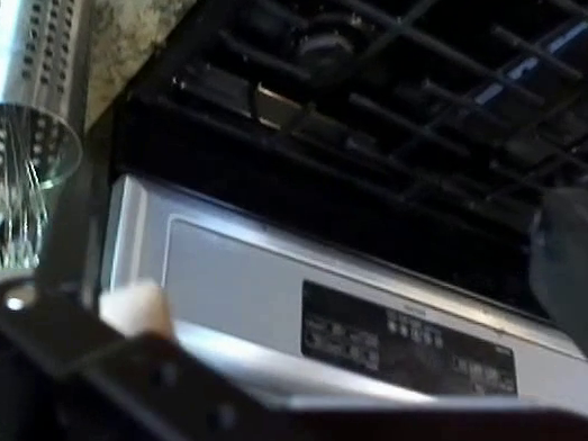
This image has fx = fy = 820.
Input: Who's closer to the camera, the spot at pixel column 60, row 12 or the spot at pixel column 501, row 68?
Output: The spot at pixel column 60, row 12
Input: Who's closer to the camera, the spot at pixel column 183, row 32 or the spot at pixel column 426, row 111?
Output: The spot at pixel column 183, row 32
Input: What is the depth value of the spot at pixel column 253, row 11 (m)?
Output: Approximately 0.789 m
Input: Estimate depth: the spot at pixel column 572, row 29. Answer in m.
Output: Approximately 0.837 m
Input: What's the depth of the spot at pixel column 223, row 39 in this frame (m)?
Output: Approximately 0.811 m
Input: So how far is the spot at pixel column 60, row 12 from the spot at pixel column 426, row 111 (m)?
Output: Approximately 0.425 m
